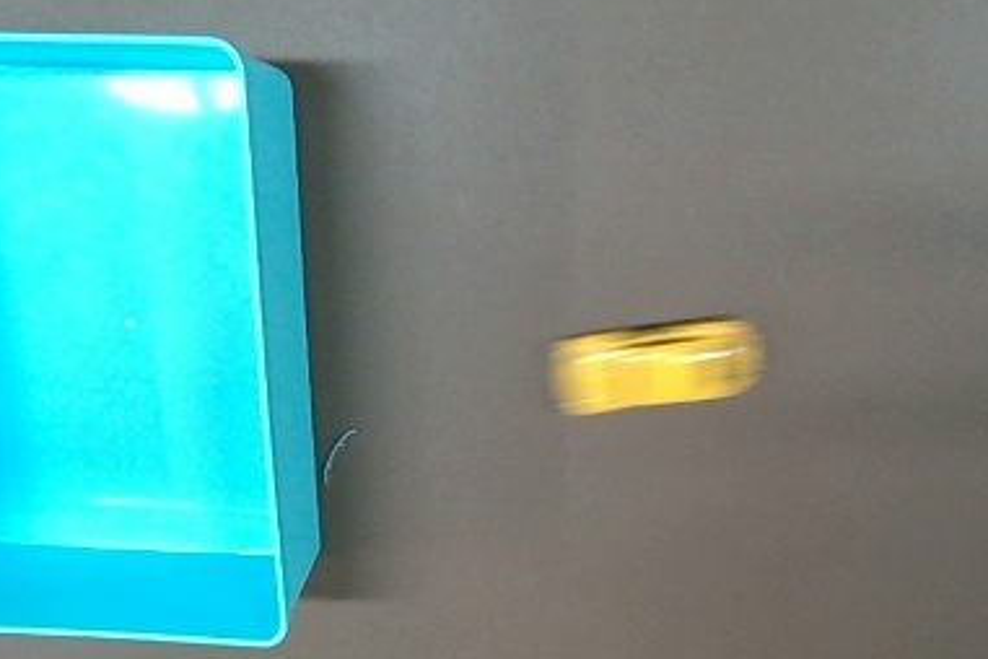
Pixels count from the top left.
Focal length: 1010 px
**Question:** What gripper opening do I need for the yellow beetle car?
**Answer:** ~4.9 centimetres.

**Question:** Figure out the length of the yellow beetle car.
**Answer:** ~13.0 centimetres.

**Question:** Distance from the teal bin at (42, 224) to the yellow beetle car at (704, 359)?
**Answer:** ~40.6 centimetres.

